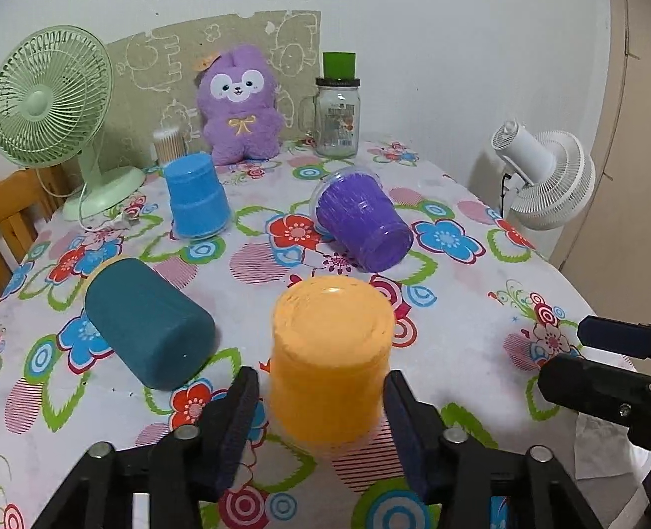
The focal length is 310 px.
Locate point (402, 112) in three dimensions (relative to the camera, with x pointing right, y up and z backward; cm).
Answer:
(17.7, 35.1, -62.7)

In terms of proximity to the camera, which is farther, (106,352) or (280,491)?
(106,352)

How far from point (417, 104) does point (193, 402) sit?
713 millimetres

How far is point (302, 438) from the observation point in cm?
14.3

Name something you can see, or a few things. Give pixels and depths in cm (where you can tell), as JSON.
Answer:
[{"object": "purple plush toy", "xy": [240, 104], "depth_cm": 43.9}, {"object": "orange cup", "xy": [330, 365], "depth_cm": 11.0}, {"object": "teal cup", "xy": [147, 323], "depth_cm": 16.0}, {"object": "green lid", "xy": [339, 65], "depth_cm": 41.1}, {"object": "green desk fan", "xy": [50, 101]}, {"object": "blue cup", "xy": [195, 201], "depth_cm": 28.6}]

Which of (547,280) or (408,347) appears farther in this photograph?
(547,280)

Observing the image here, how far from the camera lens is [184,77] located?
0.45m

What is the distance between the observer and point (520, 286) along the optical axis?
0.26 m

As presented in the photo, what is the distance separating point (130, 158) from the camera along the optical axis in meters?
0.51

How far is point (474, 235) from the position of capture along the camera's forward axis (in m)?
0.33

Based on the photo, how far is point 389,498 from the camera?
12.8cm

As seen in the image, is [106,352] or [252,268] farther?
[252,268]

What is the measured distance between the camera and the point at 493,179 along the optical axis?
2.668 ft

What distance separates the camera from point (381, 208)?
255 millimetres

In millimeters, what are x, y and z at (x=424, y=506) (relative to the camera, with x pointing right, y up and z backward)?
(56, -130, -122)

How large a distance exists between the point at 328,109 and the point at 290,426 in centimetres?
45.5

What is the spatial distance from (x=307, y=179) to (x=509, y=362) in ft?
1.14

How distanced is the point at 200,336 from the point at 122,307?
0.06 meters
